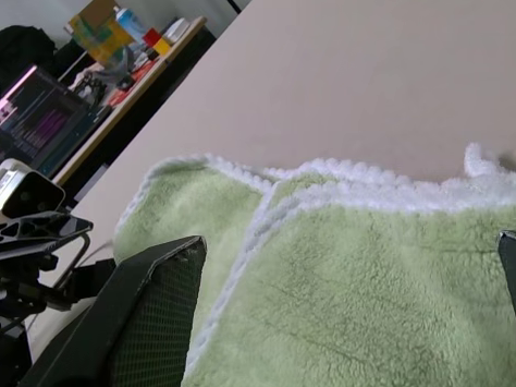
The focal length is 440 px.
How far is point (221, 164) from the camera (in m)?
0.293
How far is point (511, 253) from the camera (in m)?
0.094
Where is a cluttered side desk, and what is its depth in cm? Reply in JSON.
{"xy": [132, 67], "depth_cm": 128.0}
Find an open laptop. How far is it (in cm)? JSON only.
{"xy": [32, 117], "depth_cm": 112.8}
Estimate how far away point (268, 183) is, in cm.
25.6
